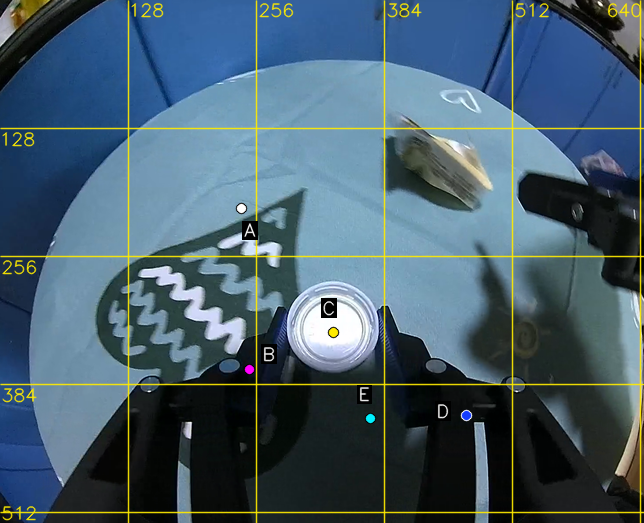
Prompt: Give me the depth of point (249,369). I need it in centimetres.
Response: Around 8.2 centimeters

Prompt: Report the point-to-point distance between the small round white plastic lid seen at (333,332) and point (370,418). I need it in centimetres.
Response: Around 4.6 centimeters

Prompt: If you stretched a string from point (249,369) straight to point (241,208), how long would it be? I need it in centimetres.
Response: Around 10.8 centimeters

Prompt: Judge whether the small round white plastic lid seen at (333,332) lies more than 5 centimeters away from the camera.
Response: Yes

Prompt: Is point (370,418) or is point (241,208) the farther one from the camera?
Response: Point (241,208)

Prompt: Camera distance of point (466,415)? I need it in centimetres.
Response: Around 5.5 centimeters

